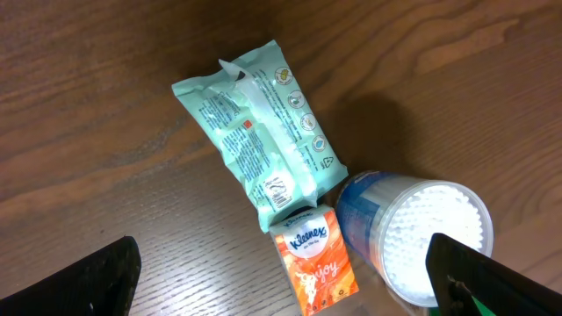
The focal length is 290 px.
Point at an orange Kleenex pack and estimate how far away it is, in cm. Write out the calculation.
Location: (316, 258)
Opposite edges: (286, 272), (346, 248)
Apparent size = √((346 - 286)² + (272 - 248)²) = 65 px
True size ≈ 5.1 cm
Distance = focal length × true size / apparent size = 290 × 5.1 / 65 = 22.8 cm
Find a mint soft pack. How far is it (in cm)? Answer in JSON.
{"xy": [259, 132], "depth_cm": 20.8}
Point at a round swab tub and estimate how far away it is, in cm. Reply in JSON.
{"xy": [421, 233], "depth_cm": 17.8}
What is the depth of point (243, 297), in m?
0.24
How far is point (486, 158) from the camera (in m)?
0.28
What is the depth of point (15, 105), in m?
0.20
